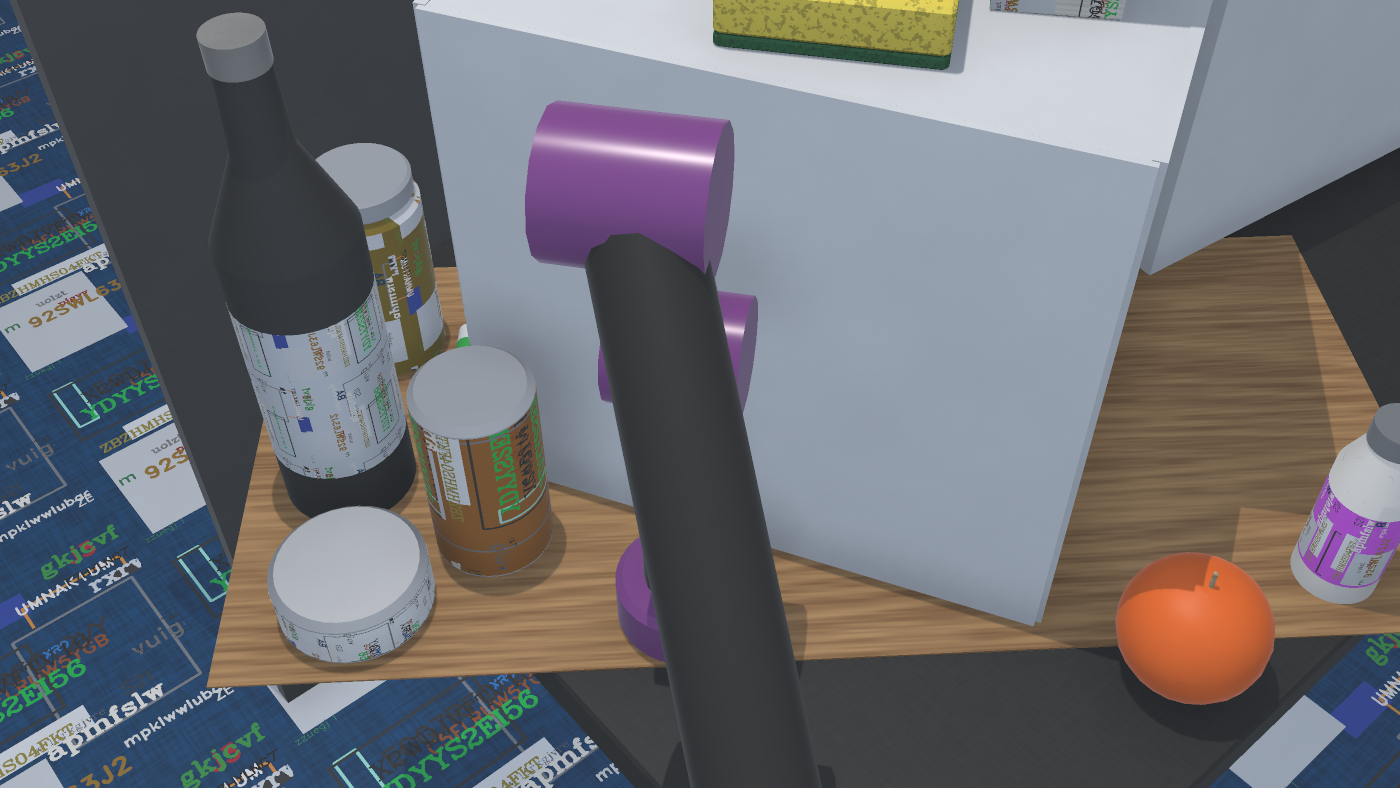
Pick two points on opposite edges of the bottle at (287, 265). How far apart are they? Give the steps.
True size ≈ 7.3 cm
Edge pixels: (219, 281), (367, 248)
Size in pixels = √((367 − 219)² + (281 − 248)²) = 152 px
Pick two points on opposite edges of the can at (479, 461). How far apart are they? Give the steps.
True size ≈ 6.4 cm
Edge pixels: (421, 471), (543, 451)
Size in pixels = √((543 − 421)² + (471 − 451)²) = 124 px
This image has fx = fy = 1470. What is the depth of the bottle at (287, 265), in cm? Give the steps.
Depth = focal length × true size / size in pixels = 1470 × 7.3 / 152 = 70.6 cm
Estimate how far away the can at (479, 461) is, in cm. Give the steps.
Depth = focal length × true size / size in pixels = 1470 × 6.4 / 124 = 75.9 cm
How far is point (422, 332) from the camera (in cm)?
90.5
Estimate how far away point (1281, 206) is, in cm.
102.8
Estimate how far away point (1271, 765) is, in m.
1.504
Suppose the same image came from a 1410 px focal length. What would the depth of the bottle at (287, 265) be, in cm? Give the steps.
Depth = focal length × true size / size in pixels = 1410 × 7.3 / 152 = 67.7 cm
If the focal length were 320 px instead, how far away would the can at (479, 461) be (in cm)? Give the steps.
Depth = focal length × true size / size in pixels = 320 × 6.4 / 124 = 16.5 cm
